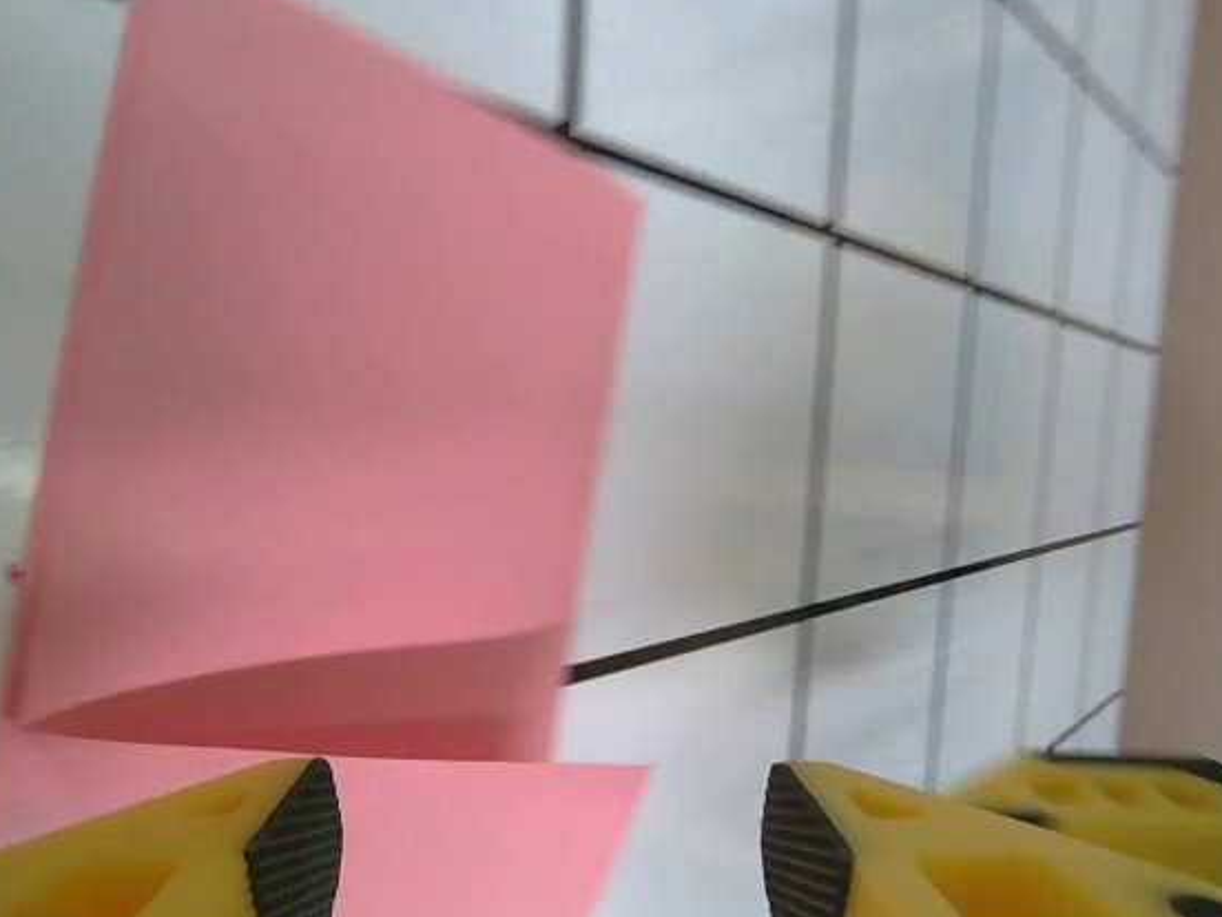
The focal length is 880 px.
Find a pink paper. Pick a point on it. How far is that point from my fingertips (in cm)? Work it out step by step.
Where the fingertips would meet: at (551, 800), depth ≈ 9.4 cm
Pink paper: at (333, 393), depth ≈ 12.9 cm
Forward = object depth − fingertip depth = 12.9 − 9.4 = 3.5 cm
Right of the fingertips ≈ -3.2 cm
Down from the fingertips ≈ -4.7 cm
Distance = √(forward² + right² + down²) = √(3.5² + (-3.2)² + (-4.7)²) = 6.7 cm
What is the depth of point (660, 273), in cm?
17.9
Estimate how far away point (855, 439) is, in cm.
24.7
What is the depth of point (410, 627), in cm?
14.3
